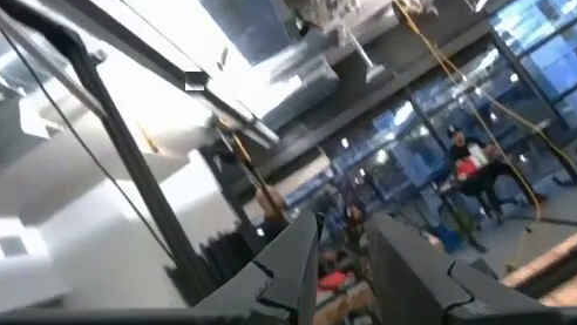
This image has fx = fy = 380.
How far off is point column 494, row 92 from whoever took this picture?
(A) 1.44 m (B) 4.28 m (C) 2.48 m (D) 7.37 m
B
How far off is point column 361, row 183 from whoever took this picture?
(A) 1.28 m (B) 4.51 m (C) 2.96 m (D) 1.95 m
B
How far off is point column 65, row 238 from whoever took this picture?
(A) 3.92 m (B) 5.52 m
A
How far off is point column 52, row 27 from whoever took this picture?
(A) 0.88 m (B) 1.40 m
A
